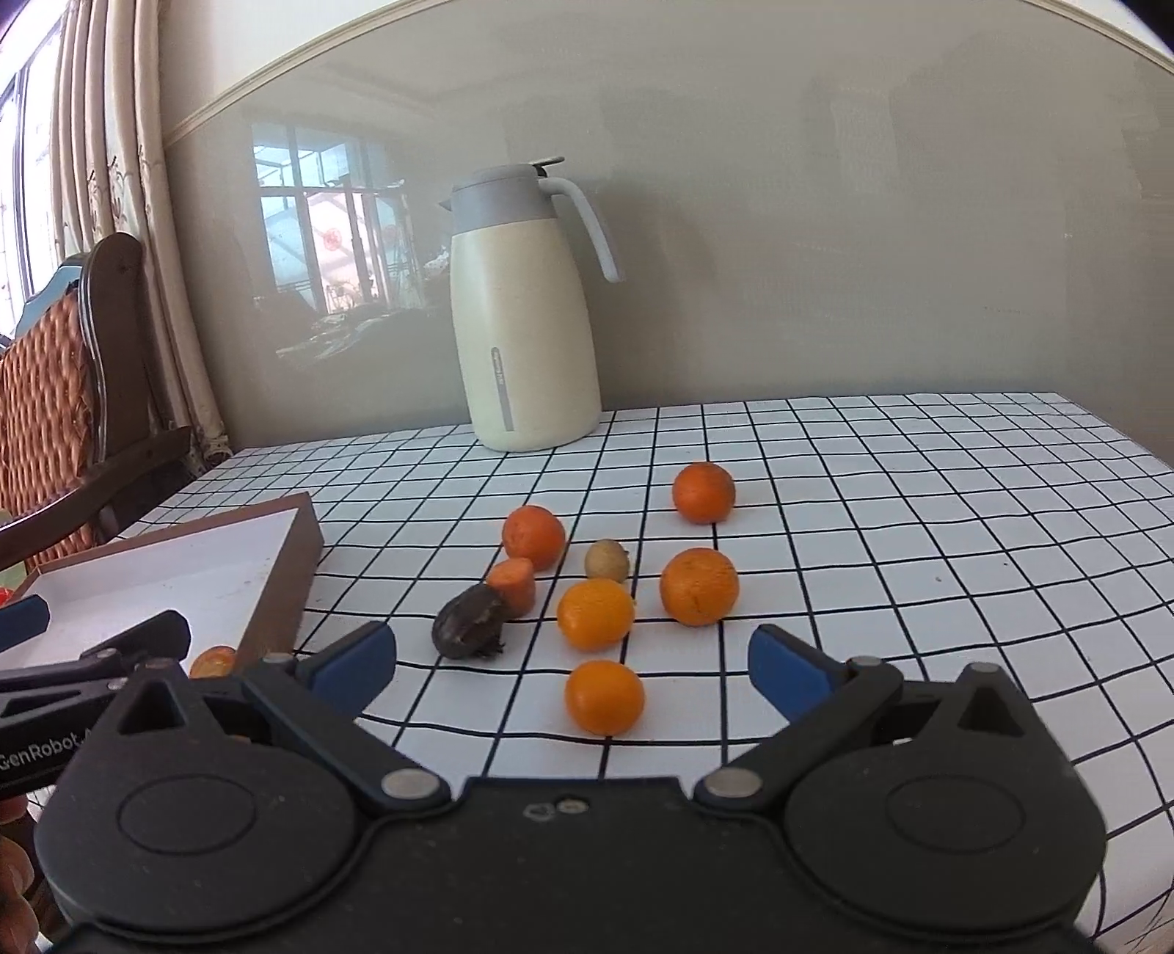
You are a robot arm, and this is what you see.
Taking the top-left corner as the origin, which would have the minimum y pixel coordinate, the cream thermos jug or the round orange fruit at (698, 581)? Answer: the cream thermos jug
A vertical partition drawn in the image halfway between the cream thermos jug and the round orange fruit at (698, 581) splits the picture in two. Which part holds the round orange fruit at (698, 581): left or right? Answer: right
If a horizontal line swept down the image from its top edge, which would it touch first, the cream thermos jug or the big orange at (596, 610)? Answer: the cream thermos jug
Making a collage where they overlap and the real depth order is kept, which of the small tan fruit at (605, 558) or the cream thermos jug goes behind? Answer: the cream thermos jug
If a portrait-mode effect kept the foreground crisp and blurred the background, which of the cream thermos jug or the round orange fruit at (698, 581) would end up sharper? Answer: the round orange fruit
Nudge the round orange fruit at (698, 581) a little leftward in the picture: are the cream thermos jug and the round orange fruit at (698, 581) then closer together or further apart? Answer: closer together
